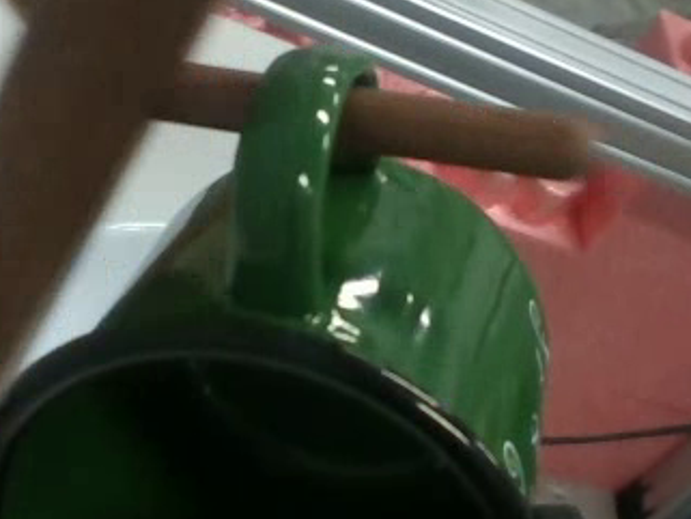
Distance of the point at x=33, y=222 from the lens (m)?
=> 0.215
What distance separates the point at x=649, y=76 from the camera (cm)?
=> 98.4
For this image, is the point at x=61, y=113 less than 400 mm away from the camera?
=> Yep
